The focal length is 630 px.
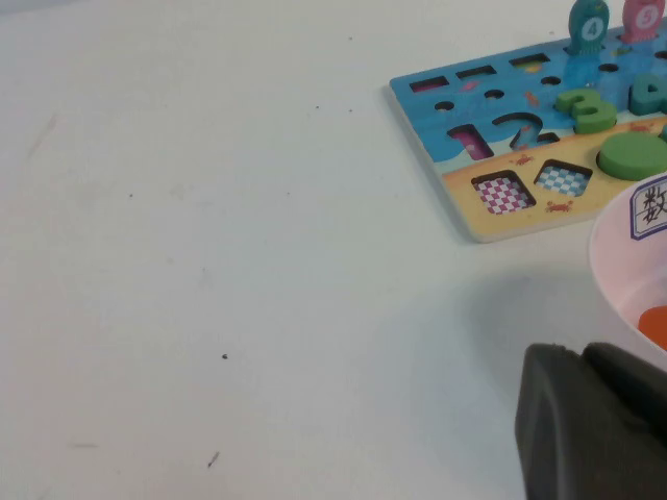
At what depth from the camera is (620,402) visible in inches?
3.56

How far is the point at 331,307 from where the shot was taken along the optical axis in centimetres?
30.6

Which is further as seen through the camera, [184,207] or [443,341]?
[184,207]

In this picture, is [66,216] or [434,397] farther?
[66,216]

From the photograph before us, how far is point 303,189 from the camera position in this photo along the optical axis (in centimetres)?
38.4

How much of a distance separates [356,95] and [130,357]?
25.7 cm

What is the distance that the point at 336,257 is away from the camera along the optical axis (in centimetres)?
33.3

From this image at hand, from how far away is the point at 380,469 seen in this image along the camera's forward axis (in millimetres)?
247

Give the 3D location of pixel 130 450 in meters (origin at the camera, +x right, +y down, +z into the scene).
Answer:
(-0.085, 0.081, 0.267)

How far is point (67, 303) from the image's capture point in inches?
13.37

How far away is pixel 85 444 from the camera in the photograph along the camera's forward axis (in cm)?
27.3

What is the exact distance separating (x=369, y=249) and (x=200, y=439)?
0.422ft

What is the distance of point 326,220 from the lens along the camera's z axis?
0.358 metres

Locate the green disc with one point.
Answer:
[633, 157]

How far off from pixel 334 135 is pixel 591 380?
1.139 feet

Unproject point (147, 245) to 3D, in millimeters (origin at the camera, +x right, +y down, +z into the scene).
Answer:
(-108, -7, 365)

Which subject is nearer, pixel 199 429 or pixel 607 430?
pixel 607 430

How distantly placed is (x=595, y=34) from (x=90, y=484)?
417mm
